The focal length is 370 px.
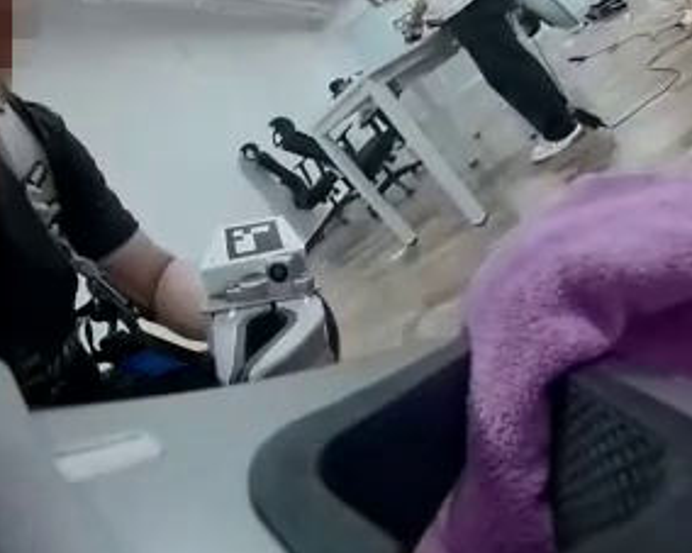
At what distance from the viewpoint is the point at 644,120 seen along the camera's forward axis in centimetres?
92.7

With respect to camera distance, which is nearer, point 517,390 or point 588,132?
point 517,390

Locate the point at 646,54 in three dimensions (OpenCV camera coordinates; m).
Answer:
(1.512, -1.120, 1.238)

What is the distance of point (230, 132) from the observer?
361.0 centimetres

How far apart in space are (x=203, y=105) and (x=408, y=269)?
9.409 feet

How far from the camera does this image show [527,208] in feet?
3.988

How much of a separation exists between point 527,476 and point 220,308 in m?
0.285

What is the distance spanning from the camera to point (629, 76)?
123.4cm

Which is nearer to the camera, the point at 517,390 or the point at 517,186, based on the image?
the point at 517,390

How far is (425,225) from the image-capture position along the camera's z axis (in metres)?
1.956

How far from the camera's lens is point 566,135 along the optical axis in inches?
49.65

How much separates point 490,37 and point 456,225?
2.756 feet

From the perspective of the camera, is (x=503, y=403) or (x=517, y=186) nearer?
(x=503, y=403)

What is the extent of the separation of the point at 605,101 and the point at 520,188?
65.3cm

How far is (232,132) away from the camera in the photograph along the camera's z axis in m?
3.625

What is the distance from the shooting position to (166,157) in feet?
10.207

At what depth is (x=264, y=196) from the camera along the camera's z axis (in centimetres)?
367.5

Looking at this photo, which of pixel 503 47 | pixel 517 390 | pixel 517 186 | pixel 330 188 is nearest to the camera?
pixel 517 390

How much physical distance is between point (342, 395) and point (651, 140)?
1275 mm

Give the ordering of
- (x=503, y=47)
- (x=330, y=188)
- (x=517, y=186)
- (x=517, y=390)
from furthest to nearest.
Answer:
(x=330, y=188) > (x=517, y=186) > (x=503, y=47) > (x=517, y=390)

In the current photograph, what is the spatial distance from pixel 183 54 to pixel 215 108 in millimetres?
650

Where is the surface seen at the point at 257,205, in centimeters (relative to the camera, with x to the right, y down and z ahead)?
(-83.4, -61.5, 359.2)

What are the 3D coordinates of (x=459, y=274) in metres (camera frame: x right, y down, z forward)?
(0.388, 0.002, 1.293)
